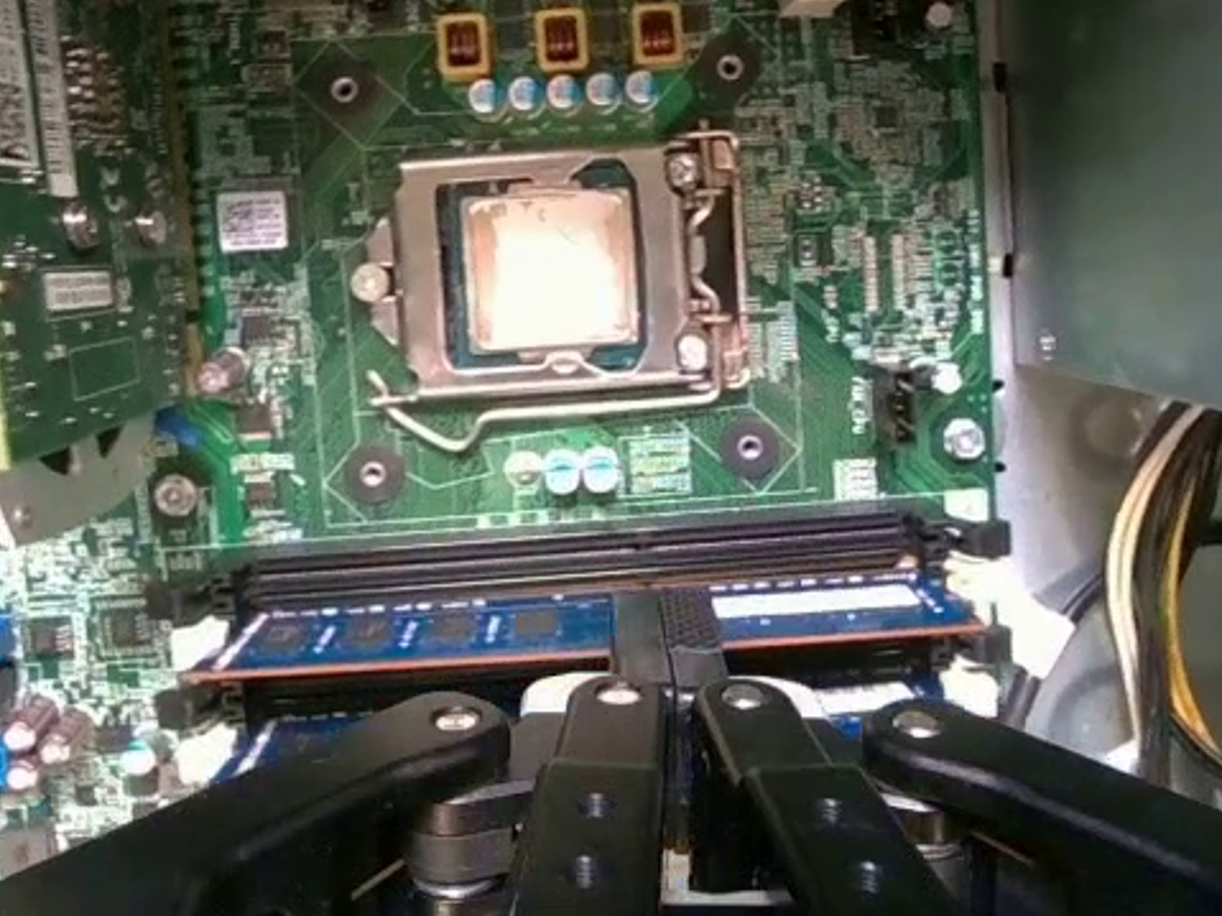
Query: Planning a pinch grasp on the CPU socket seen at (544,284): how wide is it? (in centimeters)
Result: About 5.1 centimeters, judging by the image.
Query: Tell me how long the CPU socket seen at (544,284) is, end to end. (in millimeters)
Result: It's about 73 millimeters long.
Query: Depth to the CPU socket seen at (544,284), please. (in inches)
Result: Depth: 7.6 inches.
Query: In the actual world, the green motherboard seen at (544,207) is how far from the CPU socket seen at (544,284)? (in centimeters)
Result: Looks like 1.5 centimeters.
